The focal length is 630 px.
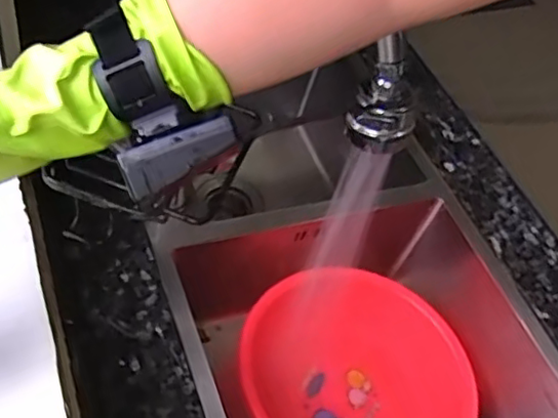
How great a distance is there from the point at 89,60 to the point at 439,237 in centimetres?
74.5

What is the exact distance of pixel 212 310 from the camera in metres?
0.873

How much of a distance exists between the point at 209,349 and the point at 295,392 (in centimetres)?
13.0

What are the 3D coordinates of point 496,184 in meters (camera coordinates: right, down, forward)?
(0.280, -0.031, 0.901)

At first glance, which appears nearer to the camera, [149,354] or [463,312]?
[149,354]

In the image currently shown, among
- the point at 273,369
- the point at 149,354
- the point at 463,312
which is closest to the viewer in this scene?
the point at 149,354

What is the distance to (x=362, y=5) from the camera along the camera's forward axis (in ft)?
1.085

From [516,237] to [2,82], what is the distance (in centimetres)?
68.9

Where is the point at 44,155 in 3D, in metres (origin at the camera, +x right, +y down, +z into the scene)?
(-0.135, -0.031, 0.349)

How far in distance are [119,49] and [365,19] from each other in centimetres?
12.7

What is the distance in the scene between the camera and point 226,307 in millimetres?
881

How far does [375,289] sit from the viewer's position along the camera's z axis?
0.854 meters

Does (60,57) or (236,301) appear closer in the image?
(60,57)

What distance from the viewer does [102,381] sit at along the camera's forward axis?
1.988 ft

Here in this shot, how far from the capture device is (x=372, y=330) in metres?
0.875

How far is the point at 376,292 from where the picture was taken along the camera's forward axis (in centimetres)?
85.5

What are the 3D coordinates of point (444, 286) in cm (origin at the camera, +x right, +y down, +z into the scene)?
(24.3, 11.7, 101.2)

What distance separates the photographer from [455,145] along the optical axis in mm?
935

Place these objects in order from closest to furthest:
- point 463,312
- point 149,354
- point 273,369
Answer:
point 149,354
point 273,369
point 463,312

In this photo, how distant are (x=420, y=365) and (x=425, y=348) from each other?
2.3 cm

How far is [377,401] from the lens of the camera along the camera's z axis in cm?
87.2

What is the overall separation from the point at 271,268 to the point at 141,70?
55.5 centimetres

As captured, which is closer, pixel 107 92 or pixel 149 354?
pixel 107 92
